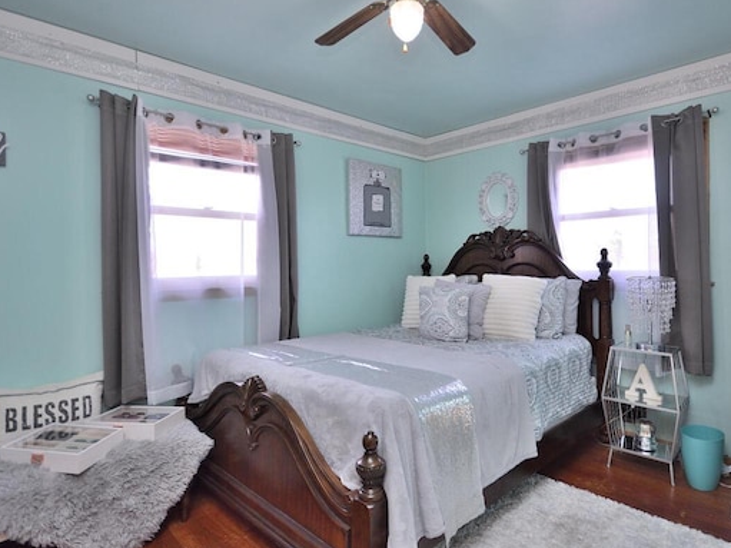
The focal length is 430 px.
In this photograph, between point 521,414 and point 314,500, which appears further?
point 521,414

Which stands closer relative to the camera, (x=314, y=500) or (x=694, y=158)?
(x=314, y=500)

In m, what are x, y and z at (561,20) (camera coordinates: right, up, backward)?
(1.05, 1.35, -2.17)

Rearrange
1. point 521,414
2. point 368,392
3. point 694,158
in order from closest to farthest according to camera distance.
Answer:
point 368,392 → point 521,414 → point 694,158

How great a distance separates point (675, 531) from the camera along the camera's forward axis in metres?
1.92

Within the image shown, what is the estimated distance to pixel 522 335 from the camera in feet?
9.34

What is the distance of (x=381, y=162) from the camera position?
4.08 m

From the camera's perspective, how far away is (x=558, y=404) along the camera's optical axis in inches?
97.5

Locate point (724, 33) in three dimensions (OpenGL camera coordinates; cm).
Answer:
(204, 136, -224)

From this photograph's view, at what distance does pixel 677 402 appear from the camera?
2368 millimetres

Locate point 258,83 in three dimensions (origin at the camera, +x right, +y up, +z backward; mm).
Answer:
(-767, 1383, -3126)

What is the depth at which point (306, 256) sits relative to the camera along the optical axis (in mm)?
3529

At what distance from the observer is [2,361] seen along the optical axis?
236cm

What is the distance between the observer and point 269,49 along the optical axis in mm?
2596

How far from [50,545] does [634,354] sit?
329 cm

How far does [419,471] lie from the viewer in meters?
1.62

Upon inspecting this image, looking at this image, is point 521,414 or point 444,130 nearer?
point 521,414

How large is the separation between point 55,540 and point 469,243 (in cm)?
328

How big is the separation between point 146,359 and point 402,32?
2.31 meters

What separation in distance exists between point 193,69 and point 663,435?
4078 millimetres

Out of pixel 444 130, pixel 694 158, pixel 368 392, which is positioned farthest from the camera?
pixel 444 130

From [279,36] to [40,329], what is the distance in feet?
6.82

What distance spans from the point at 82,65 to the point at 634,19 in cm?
307
